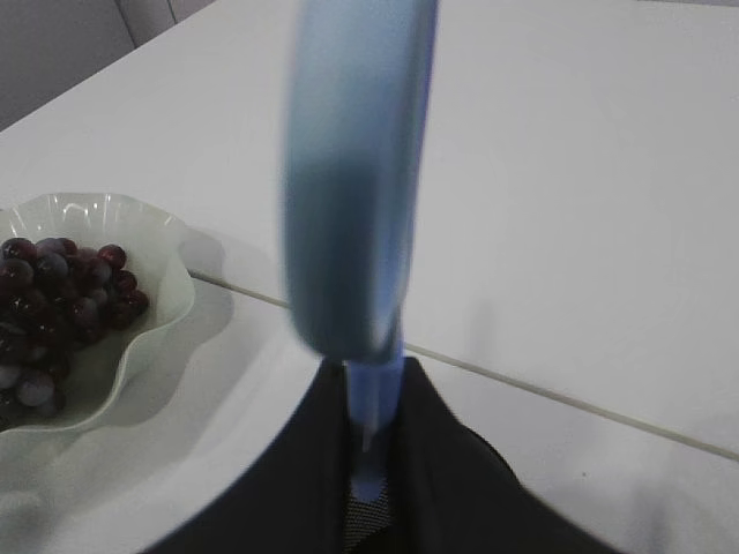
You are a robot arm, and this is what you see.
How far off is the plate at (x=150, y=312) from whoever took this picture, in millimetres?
It's roughly 385 millimetres from the lens.
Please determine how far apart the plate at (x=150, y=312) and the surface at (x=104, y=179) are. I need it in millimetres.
That's roughly 207 millimetres.
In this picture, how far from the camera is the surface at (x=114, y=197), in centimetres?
Around 41.0 centimetres.
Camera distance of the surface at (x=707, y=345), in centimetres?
It's about 32.4 centimetres away.
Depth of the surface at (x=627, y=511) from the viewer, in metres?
Estimated at 0.265 metres.
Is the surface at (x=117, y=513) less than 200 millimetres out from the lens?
Nope
